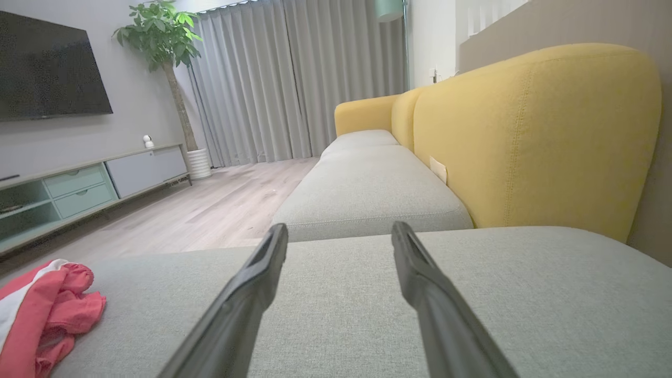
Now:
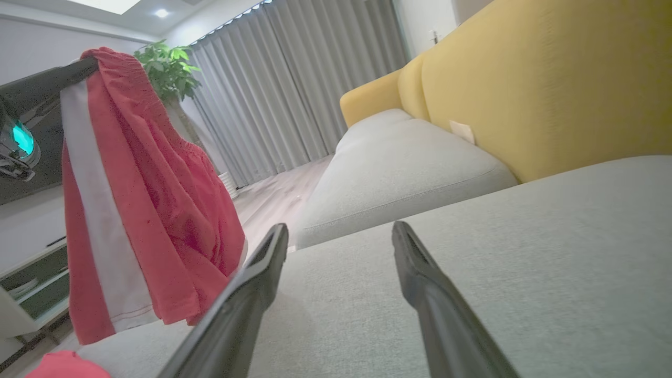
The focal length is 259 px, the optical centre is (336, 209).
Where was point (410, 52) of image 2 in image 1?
[409, 81]
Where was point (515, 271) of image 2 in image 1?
hidden
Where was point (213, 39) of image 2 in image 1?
[223, 14]
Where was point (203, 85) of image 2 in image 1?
[202, 57]
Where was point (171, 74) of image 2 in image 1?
[171, 37]
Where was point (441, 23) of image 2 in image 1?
[442, 65]
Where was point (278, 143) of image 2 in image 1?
[265, 132]
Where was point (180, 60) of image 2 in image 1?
[185, 25]
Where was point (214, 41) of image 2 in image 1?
[224, 16]
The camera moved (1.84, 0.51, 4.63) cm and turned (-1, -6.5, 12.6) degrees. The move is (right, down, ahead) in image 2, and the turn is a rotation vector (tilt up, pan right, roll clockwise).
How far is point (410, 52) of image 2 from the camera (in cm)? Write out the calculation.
In image 1: (409, 81)
Lens distortion: small
Corrected for the turn = (409, 81) rotated by (1, 6.5, -12.6) degrees = (410, 54)
Shift in y = 54 − 52 = 2 px, too small to triangulate
Depth ≈ 297.5 cm
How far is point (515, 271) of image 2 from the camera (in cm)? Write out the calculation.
In image 1: hidden, so can't triangulate
Depth ≈ 23.6 cm
